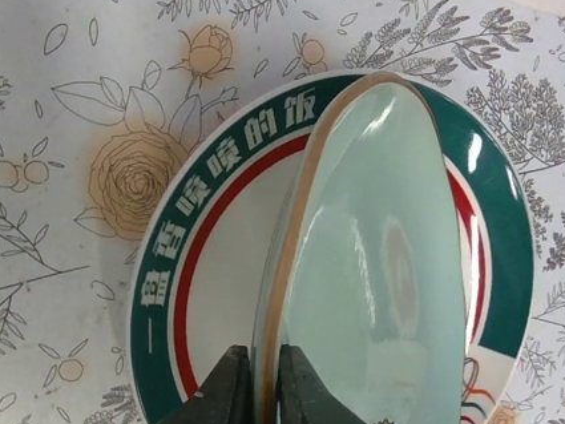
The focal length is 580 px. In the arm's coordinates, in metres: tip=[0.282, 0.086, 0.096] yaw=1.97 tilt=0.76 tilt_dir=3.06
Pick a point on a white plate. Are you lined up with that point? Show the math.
White plate: pixel (230, 243)
Where the gripper would land if lowered straight down: (189, 303)
Gap right in the picture ≈ 0.017 m
Gap up in the picture ≈ 0.020 m
Picture right, in the arm's axes = (cos(yaw), sin(yaw)) = (cos(1.97), sin(1.97)) = (-0.389, 0.921)
Picture up, in the arm's axes = (-sin(yaw), cos(yaw)) = (-0.921, -0.389)
Move = gap right · picture right + gap up · picture up = 0.017 · (-0.389, 0.921) + 0.020 · (-0.921, -0.389) = (-0.025, 0.008) m
Target = tip + move = (0.282, 0.086) + (-0.025, 0.008) = (0.257, 0.094) m
Distance to move = √((-0.025)² + 0.008²) = 0.026 m
Lined up (within 0.02 m)? 0.026 ≥ 0.02, so no
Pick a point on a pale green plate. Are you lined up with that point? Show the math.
Pale green plate: pixel (376, 270)
Where the gripper would land if lowered straight down: (189, 303)
Gap right in the picture ≈ 0.053 m
Gap up in the picture ≈ 0.015 m
Picture right, in the arm's axes = (cos(yaw), sin(yaw)) = (cos(1.97), sin(1.97)) = (-0.389, 0.921)
Picture up, in the arm's axes = (-sin(yaw), cos(yaw)) = (-0.921, -0.389)
Move = gap right · picture right + gap up · picture up = 0.053 · (-0.389, 0.921) + 0.015 · (-0.921, -0.389) = (-0.034, 0.043) m
Target = tip + move = (0.282, 0.086) + (-0.034, 0.043) = (0.248, 0.129) m
Distance to move = √((-0.034)² + 0.043²) = 0.055 m
Lined up (within 0.02 m)? 0.055 ≥ 0.02, so no
